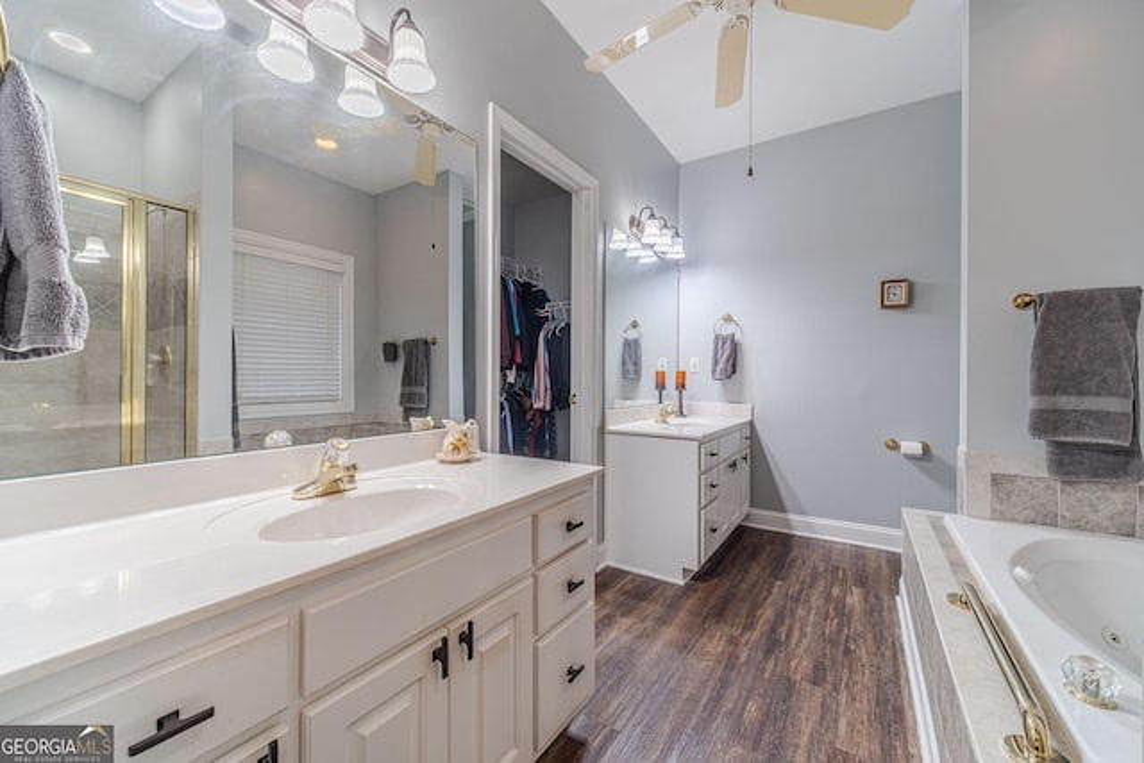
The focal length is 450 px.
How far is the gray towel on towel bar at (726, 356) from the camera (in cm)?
320.9
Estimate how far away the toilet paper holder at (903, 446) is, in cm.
273.4
